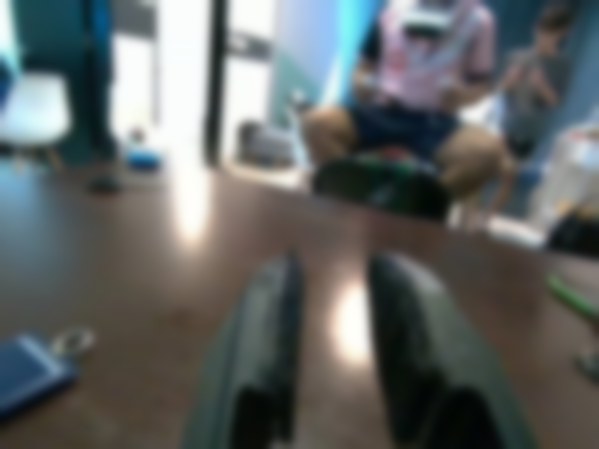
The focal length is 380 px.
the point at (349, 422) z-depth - 26.2 centimeters
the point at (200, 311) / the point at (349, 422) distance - 17.2 centimeters
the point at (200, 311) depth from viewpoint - 36.4 centimeters
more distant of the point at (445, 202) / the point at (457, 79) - The point at (457, 79)
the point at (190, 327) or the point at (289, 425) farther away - The point at (190, 327)
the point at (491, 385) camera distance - 6.7 centimeters
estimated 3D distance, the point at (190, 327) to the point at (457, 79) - 134.7 centimeters
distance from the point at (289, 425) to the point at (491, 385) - 3.8 centimeters
